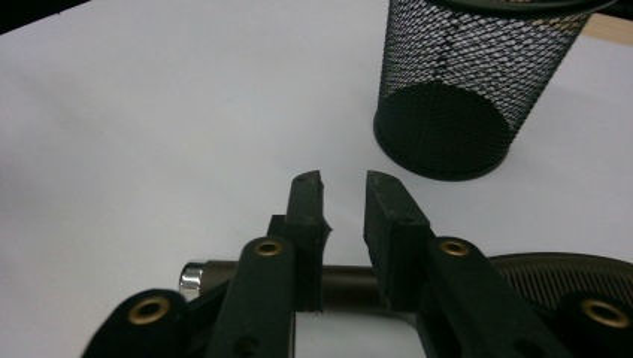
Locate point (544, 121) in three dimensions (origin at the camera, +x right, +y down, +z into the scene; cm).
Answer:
(14.6, -3.6, 20.6)

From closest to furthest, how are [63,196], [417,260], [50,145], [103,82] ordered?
[417,260] < [63,196] < [50,145] < [103,82]

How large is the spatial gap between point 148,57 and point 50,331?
0.22 metres

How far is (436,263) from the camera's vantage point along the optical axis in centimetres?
6.7

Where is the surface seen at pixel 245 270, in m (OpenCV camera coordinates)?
(-0.014, 0.018, 0.065)

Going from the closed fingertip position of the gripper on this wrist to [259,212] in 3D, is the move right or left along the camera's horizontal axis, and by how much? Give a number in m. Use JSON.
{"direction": "left", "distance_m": 0.040}

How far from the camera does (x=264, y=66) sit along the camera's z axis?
25.8 centimetres

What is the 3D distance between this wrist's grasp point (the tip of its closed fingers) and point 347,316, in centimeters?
6.1

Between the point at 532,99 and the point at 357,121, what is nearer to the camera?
the point at 532,99

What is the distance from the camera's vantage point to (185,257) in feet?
0.53

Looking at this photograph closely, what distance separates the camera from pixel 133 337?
0.174ft

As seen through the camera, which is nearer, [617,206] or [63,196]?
[617,206]

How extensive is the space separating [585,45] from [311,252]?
11.89 inches

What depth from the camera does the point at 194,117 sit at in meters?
0.23

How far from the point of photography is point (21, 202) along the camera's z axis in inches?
7.40

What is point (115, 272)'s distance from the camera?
0.521ft

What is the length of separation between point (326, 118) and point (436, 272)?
16.4cm

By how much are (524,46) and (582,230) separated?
10.1cm

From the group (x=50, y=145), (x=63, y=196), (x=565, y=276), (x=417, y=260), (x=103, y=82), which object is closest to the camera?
(x=417, y=260)

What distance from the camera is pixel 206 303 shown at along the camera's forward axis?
67 mm

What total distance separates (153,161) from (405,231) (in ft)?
0.58

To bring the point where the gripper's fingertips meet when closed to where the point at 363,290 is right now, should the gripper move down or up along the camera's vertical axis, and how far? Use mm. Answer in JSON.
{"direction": "down", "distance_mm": 39}

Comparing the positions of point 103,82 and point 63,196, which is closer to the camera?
point 63,196

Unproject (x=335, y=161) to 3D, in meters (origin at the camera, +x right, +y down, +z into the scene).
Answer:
(0.011, -0.010, 0.195)

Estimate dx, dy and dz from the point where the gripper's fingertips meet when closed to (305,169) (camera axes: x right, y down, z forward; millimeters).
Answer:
(-15, -12, 80)

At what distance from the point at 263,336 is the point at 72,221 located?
18.1 centimetres

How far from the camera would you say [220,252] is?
16.3cm
